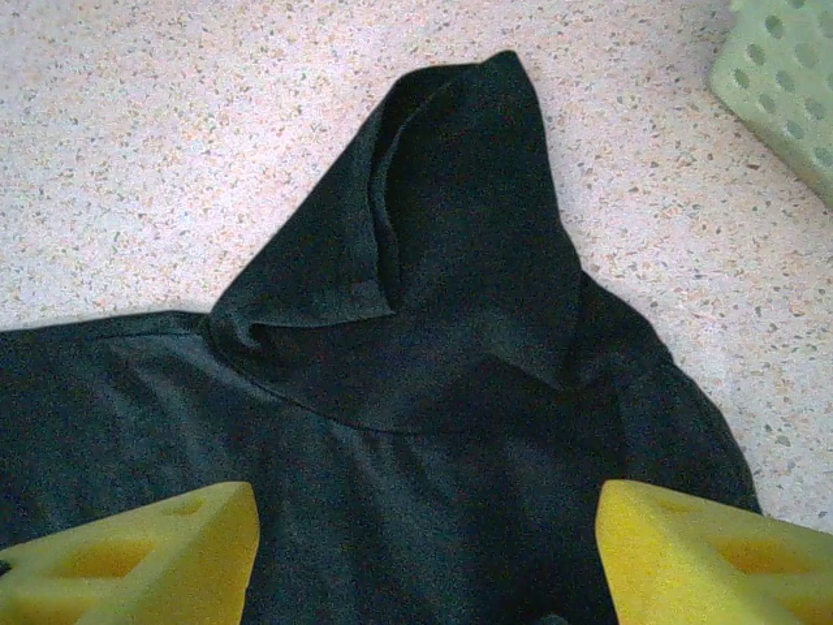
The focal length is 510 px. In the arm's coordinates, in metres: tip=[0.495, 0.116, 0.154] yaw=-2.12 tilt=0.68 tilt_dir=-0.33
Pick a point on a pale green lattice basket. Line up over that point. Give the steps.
Pale green lattice basket: pixel (773, 68)
Where the gripper would land: (480, 457)
Offset right in the picture ≈ 0.117 m
Offset up in the picture ≈ 0.142 m
Picture right, in the arm's axes = (cos(yaw), sin(yaw)) = (cos(-2.12), sin(-2.12)) = (-0.522, -0.853)
Picture up, in the arm's axes = (-sin(yaw), cos(yaw)) = (0.853, -0.522)
Move = offset right × picture right + offset up × picture up = 0.117 × (-0.522, -0.853) + 0.142 × (0.853, -0.522) = (0.060, -0.174) m
Goal = tip + move = (0.495, 0.116) + (0.060, -0.174) = (0.555, -0.058) m
Length of the move = √(0.060² + (-0.174)²) = 0.184 m
Lined up to begin with (within 0.02 m)? 0.184 ≥ 0.02, so no
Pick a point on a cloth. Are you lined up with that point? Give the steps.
Cloth: pixel (426, 391)
Where the gripper would land: (480, 457)
Offset right in the picture ≈ -0.023 m
Offset up in the picture ≈ 0.029 m
Picture right, in the arm's axes = (cos(yaw), sin(yaw)) = (cos(-2.12), sin(-2.12)) = (-0.522, -0.853)
Picture up, in the arm's axes = (-sin(yaw), cos(yaw)) = (0.853, -0.522)
Move = offset right × picture right + offset up × picture up = -0.023 × (-0.522, -0.853) + 0.029 × (0.853, -0.522) = (0.037, 0.004) m
Goal = tip + move = (0.495, 0.116) + (0.037, 0.004) = (0.532, 0.120) m
Length of the move = √(0.037² + 0.004²) = 0.037 m
Lined up (within 0.02 m)? 0.037 ≥ 0.02, so no
